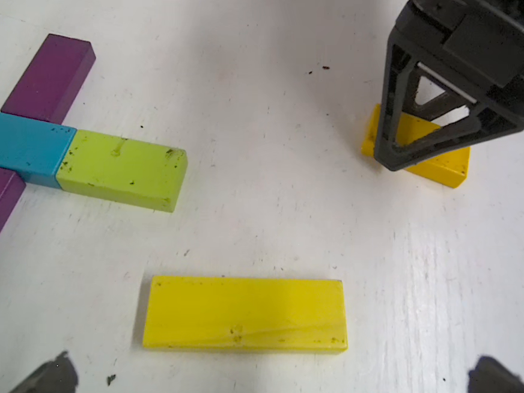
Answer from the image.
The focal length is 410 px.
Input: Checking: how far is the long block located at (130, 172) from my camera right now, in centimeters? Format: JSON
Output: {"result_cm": 21.1}
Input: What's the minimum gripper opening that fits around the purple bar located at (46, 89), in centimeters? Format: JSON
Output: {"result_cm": 3.2}
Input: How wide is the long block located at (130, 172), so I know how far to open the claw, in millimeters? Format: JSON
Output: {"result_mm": 32}
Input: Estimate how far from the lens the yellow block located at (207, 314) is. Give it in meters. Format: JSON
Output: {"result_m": 0.181}
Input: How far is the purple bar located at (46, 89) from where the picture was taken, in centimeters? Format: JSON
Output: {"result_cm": 23.6}
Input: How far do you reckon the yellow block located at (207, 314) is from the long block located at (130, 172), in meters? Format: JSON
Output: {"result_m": 0.079}
